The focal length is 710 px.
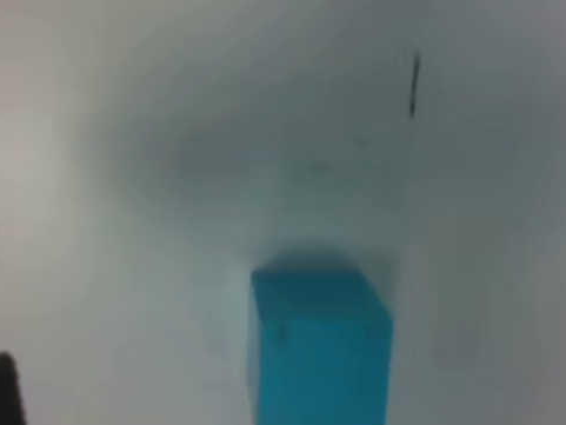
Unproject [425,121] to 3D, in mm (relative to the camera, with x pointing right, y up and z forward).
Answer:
(47, 30, 237)

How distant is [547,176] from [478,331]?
59mm

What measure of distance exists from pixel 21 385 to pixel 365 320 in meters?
0.12

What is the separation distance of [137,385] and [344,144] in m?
0.11

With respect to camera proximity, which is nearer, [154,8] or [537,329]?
[154,8]

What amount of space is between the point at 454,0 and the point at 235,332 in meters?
0.13

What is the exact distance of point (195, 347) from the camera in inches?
9.49

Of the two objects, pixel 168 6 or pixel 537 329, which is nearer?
pixel 168 6

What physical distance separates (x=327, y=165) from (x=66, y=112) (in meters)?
0.08

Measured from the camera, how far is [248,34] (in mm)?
224

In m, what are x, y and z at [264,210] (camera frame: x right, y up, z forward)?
(-0.006, 0.001, 0.235)

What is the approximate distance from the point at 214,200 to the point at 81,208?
42 millimetres

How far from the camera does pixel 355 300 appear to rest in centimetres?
22.2

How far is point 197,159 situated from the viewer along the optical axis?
0.750 feet

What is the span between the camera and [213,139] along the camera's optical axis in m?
0.23

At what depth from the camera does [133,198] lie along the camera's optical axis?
0.23m

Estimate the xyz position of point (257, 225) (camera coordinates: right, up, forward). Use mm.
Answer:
(-9, -4, 236)

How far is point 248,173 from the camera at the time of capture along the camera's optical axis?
0.23 metres

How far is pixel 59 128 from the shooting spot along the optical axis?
22.1 cm

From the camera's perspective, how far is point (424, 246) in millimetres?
246
